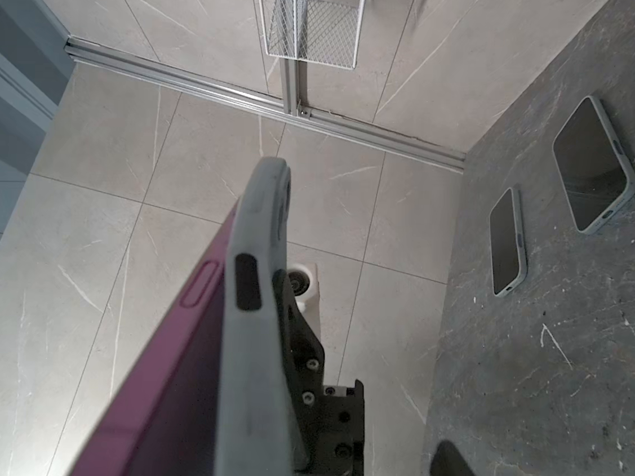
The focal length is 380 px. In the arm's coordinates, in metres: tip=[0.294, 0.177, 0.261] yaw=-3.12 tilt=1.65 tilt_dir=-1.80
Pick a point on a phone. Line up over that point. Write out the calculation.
Phone: pixel (141, 428)
Where the gripper would land: right of the image
Gap right in the image ≈ 0.019 m, after correcting for the viewing angle (in raw pixels, the point is left of the landing spot)
Gap up in the image ≈ -0.029 m
Image right, in the arm's axes = (cos(yaw), sin(yaw)) = (cos(-3.12), sin(-3.12)) = (-1.000, -0.022)
Image up, in the arm's axes = (-sin(yaw), cos(yaw)) = (0.022, -1.000)
Move = gap right × image right + gap up × image up = 0.019 × (-1.000, -0.022) + (-0.029) × (0.022, -1.000) = (-0.020, 0.029) m
Goal = tip + move = (0.294, 0.177) + (-0.020, 0.029) = (0.274, 0.206) m
Length of the move = √((-0.020)² + 0.029²) = 0.035 m
Lined up before the move (within 0.02 m)? 0.035 ≥ 0.02, so no
